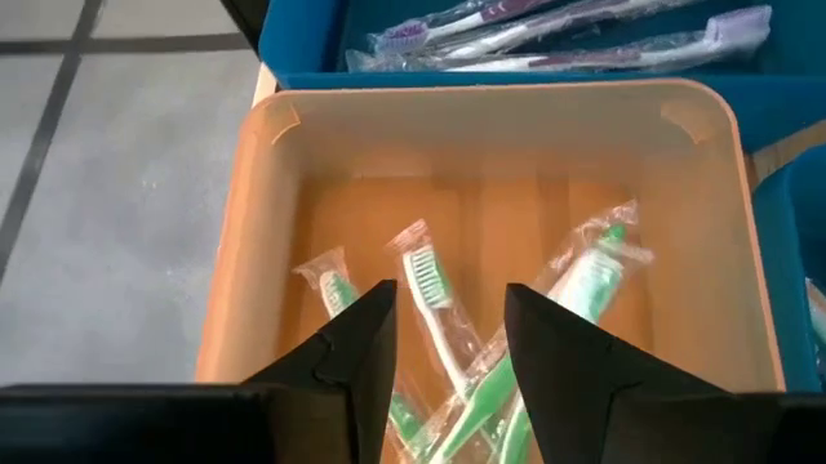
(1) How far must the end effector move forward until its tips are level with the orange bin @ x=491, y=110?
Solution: 0.083m
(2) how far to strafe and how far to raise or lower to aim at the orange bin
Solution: 0.021m to the right, 0.045m up
